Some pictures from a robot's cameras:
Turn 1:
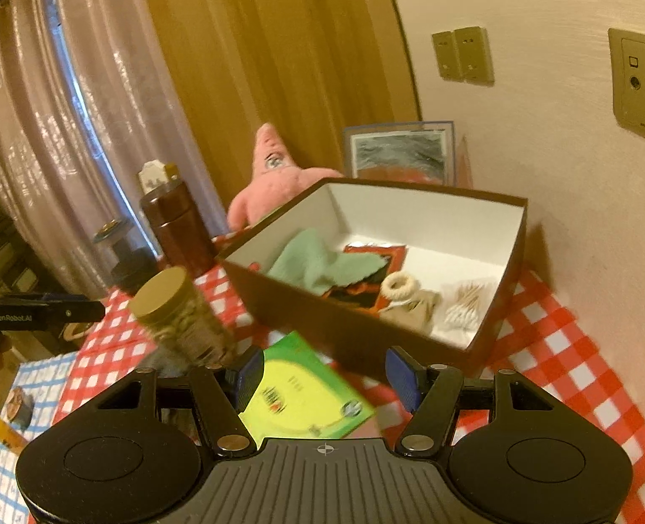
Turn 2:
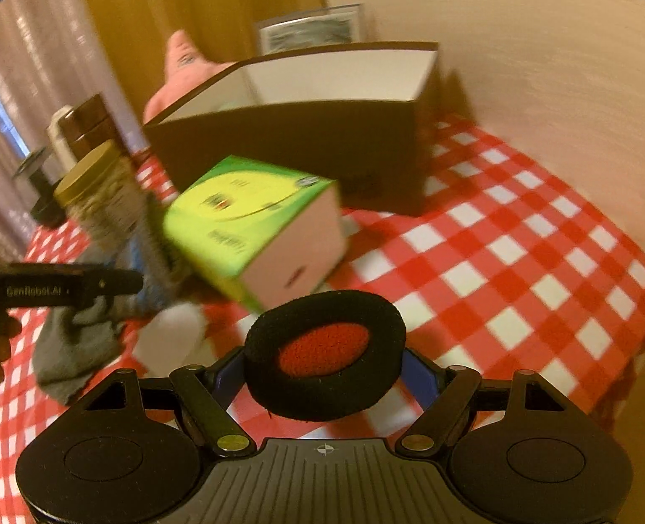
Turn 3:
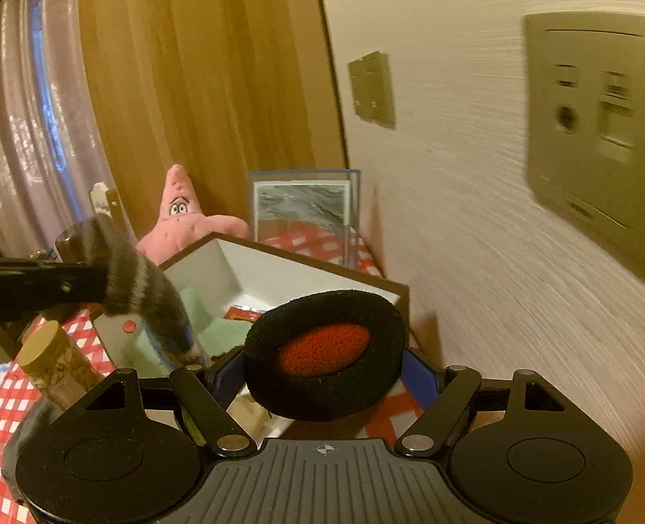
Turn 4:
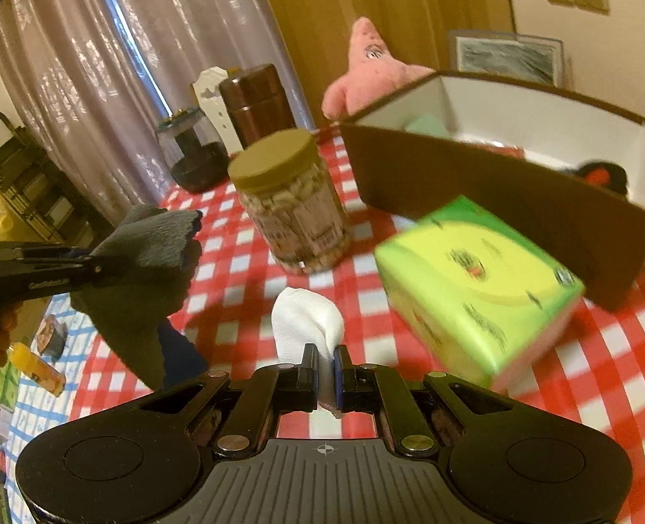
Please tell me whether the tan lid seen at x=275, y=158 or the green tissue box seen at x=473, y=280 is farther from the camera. tan lid
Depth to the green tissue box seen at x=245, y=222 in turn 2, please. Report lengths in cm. 20.2
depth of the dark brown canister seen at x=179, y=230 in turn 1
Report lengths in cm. 57.7
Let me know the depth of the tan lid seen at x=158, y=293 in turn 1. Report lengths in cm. 35.3
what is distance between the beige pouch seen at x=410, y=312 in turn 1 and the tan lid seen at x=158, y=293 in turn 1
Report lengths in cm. 31.4
